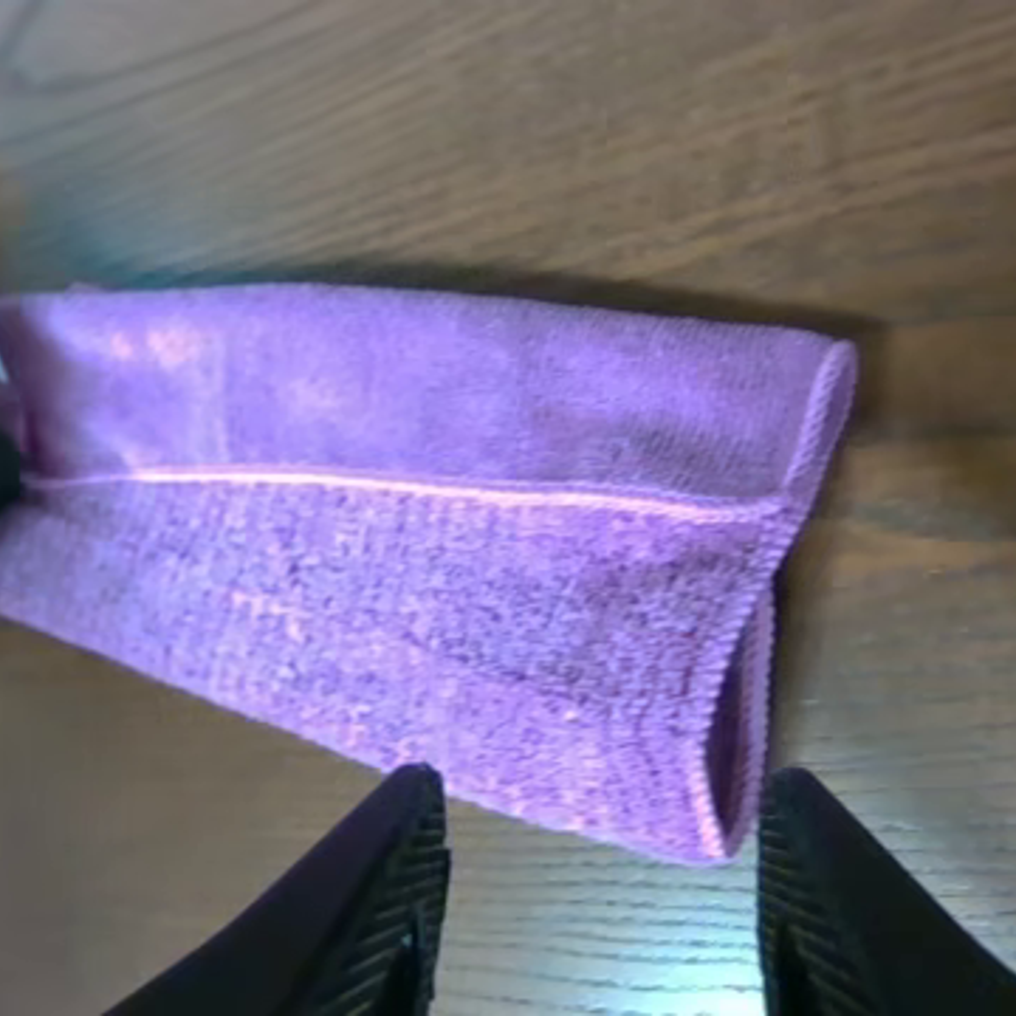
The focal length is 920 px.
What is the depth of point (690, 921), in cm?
19.2
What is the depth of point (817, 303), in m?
0.197
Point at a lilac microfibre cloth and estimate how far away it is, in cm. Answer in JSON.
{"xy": [410, 512], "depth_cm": 22.3}
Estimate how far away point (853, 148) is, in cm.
19.8
